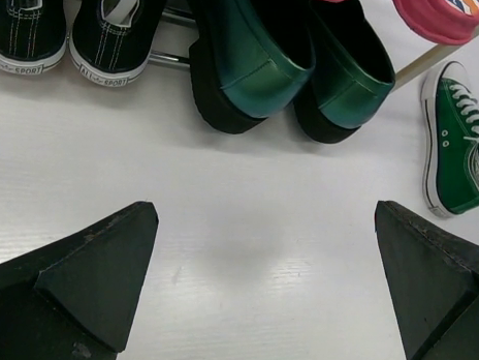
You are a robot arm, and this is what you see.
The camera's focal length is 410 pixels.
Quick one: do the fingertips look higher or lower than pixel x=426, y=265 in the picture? higher
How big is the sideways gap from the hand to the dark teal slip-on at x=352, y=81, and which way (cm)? right: 7.5
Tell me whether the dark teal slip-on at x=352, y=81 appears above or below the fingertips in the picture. above
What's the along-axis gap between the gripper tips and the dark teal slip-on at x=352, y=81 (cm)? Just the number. 22.3
